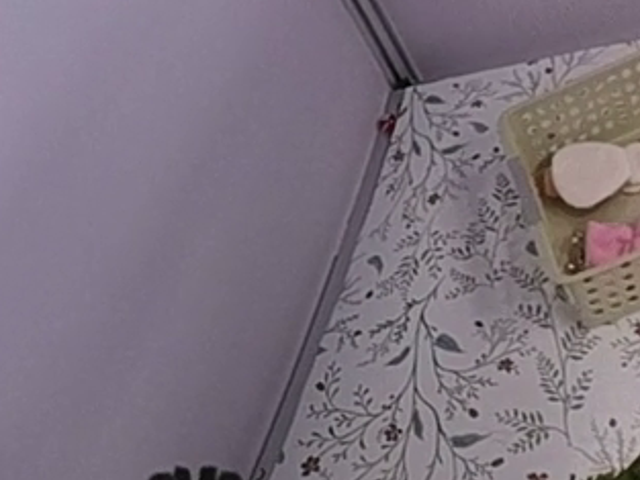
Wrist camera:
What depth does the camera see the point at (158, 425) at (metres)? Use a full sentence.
The camera sees the point at (158, 425) at a depth of 0.525 metres.
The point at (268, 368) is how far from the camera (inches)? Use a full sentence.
The depth of the point at (268, 368) is 25.4 inches.
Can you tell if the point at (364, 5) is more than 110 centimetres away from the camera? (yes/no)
No
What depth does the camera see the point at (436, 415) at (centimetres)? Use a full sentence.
In this image, the depth of the point at (436, 415) is roughly 55.7 centimetres.
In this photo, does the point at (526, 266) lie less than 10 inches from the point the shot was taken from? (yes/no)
No
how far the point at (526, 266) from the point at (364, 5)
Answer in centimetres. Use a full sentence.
The distance from the point at (526, 266) to the point at (364, 5) is 40.7 centimetres.
